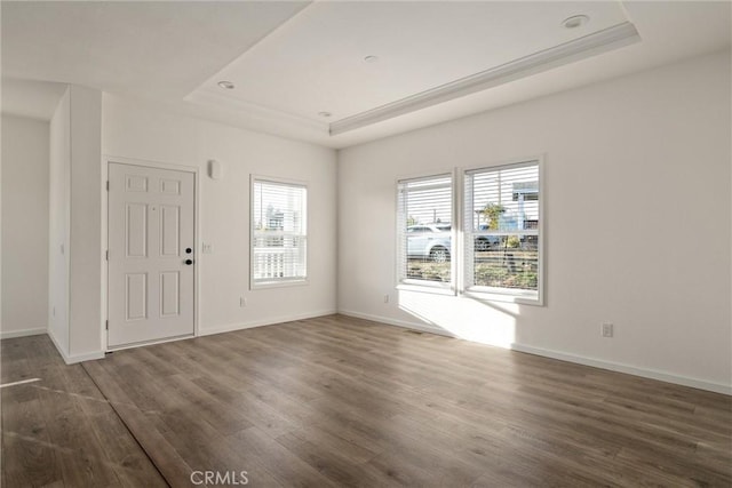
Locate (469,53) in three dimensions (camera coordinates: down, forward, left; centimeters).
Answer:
(-164, 344, -89)

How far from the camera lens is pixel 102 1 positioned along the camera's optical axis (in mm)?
2633

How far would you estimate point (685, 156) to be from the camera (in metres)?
3.39

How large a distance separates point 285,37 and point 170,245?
9.50 feet

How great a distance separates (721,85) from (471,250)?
8.83 feet

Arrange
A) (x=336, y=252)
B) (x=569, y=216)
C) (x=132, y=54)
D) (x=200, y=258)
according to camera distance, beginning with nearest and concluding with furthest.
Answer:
(x=132, y=54)
(x=569, y=216)
(x=200, y=258)
(x=336, y=252)

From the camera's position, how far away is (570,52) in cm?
339

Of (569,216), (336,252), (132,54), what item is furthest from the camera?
(336,252)

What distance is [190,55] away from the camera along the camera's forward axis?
3.41 metres

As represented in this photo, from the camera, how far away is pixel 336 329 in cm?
546

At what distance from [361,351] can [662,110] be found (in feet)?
12.0

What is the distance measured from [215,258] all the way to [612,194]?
4589mm

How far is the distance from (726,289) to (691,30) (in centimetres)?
201

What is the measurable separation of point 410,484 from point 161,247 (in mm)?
3994

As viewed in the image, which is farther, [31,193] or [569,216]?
[31,193]

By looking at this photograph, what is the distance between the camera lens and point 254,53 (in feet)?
11.4

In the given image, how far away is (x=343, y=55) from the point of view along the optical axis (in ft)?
11.5

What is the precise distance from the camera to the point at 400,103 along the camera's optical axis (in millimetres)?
4762

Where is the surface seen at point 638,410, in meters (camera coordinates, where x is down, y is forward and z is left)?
(1.20, 2.88, -1.96)

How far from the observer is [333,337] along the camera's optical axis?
5.02 m

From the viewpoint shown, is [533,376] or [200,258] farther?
[200,258]

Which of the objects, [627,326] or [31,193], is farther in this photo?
[31,193]

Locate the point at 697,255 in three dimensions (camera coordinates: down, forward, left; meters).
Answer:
(0.10, 3.33, -2.75)
